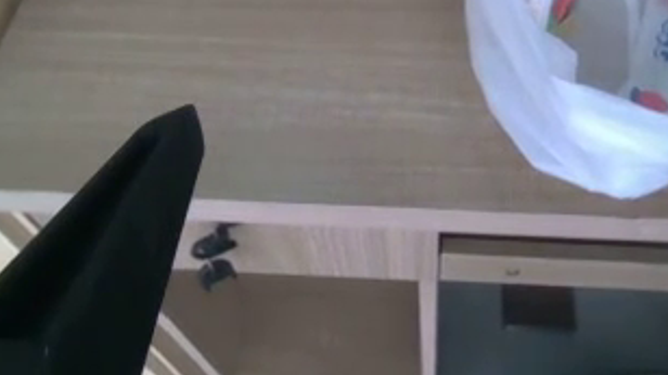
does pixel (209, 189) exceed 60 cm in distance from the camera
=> No
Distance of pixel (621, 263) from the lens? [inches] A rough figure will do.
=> 19 in
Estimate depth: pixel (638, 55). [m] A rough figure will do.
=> 0.47 m
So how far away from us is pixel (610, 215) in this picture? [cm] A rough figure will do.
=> 41 cm
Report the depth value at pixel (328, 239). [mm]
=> 506 mm
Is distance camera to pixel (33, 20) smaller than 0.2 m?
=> No
